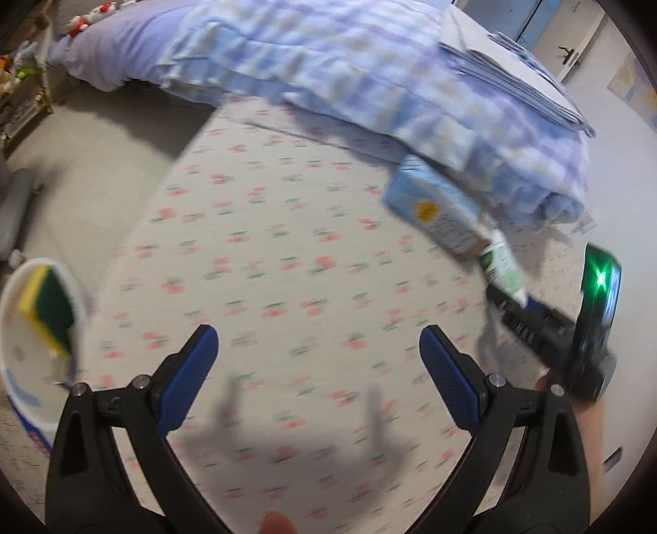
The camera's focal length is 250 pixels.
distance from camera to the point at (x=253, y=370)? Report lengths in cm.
16.6 cm

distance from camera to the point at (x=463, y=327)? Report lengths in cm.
21.8 cm

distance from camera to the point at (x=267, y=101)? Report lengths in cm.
26.8 cm

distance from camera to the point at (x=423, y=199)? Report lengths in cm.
22.4 cm

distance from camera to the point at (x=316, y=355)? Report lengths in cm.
18.1 cm

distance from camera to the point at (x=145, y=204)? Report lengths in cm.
51.8 cm

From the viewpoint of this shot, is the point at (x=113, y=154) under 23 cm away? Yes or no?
No

